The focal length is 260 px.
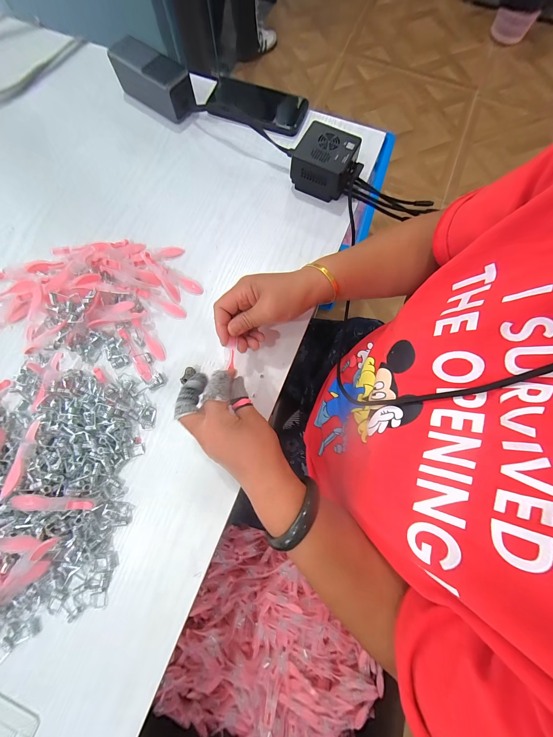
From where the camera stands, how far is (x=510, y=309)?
17.7cm

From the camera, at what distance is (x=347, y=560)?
0.240 m

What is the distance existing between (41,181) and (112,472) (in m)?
0.465

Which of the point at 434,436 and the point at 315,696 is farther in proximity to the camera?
the point at 315,696

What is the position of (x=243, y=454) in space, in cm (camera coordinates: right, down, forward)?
(-3.0, 8.0, 24.2)

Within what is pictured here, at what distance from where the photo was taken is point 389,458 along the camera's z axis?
0.233 metres

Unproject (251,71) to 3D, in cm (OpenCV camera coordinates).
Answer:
(-15.4, -180.7, 159.3)

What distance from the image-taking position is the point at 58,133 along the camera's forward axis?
427mm

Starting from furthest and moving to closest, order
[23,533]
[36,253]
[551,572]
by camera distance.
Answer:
[36,253]
[23,533]
[551,572]

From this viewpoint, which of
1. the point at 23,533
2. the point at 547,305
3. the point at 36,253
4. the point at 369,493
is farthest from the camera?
the point at 36,253

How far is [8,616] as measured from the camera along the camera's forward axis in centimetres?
26.9

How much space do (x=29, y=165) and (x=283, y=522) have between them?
637mm

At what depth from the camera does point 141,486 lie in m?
0.306

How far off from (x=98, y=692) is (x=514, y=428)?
438 mm

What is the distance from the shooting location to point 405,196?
131.3 centimetres

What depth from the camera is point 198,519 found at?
29.7 centimetres

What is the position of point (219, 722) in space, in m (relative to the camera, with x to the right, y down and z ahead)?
(-0.116, 0.716, 0.529)

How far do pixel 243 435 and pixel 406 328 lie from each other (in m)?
0.194

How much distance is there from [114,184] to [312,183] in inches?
12.22

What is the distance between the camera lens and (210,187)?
1.353 feet

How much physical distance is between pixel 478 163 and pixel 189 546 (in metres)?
1.910

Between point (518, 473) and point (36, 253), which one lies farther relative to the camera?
point (36, 253)
